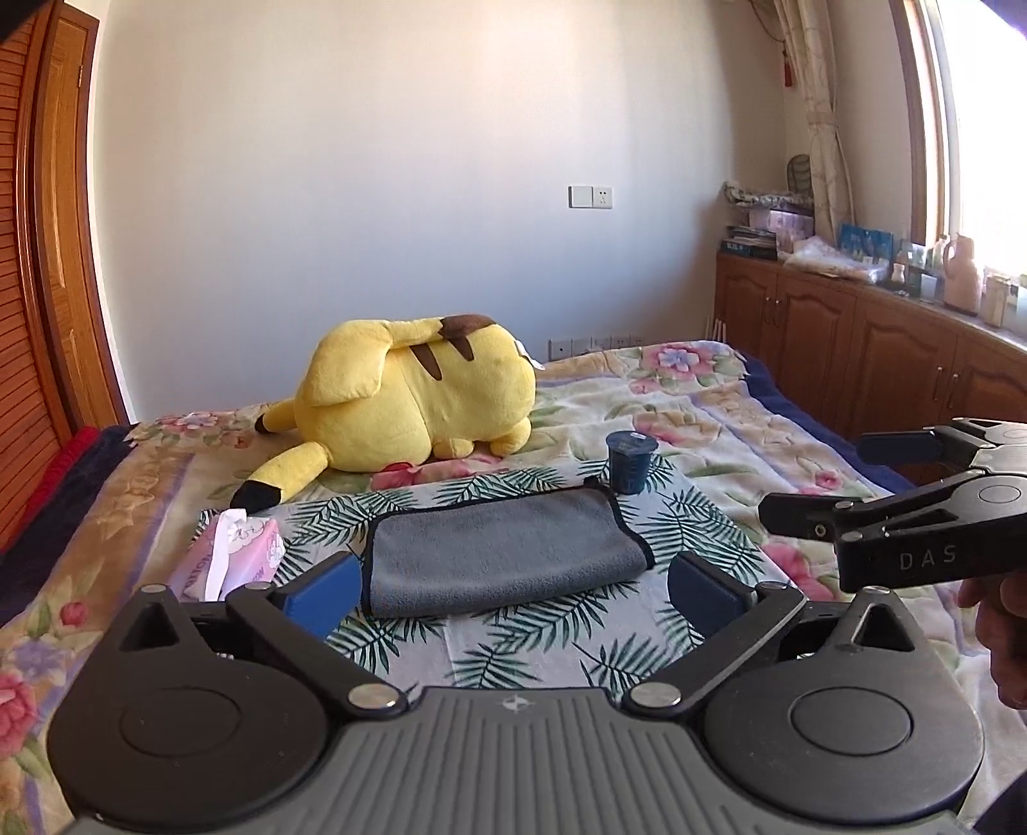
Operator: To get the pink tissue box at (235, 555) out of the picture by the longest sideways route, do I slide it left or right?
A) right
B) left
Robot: A)
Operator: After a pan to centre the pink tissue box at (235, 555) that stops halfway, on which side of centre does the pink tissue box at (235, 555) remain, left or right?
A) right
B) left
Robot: B)
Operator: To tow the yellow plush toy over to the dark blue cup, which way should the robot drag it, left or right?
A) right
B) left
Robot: A)
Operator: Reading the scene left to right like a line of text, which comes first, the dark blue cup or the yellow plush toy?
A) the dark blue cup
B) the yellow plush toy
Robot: B)
